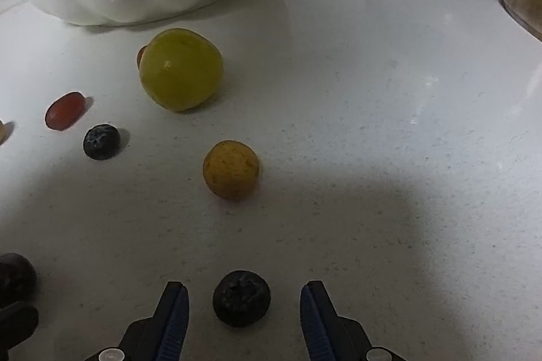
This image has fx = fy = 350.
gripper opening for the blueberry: 2 cm.
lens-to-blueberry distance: 13 cm.
